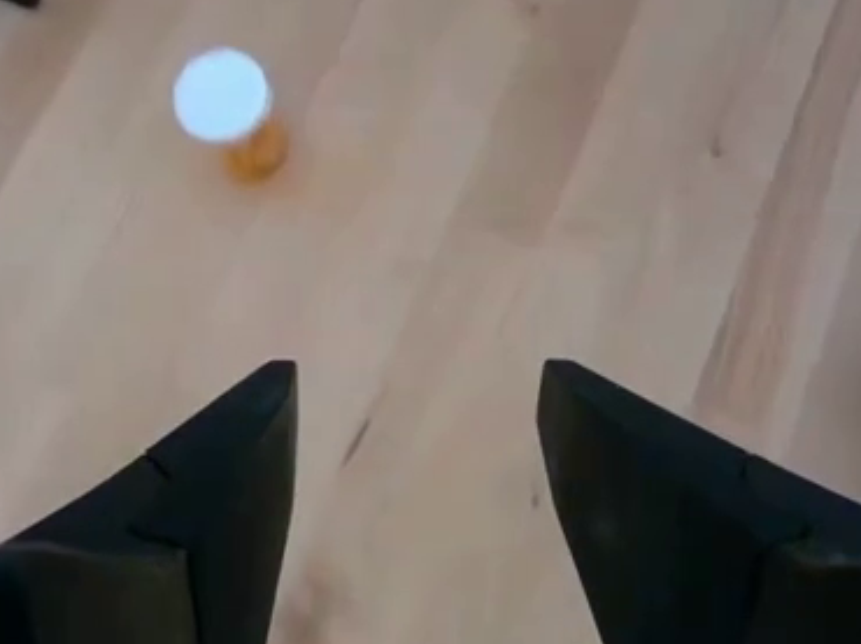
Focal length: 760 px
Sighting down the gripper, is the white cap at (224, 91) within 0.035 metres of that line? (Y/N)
N
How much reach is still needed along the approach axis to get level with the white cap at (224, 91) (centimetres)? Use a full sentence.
In the pointing direction, the distance still to close between the jaws and the white cap at (224, 91) is 25.9 centimetres.
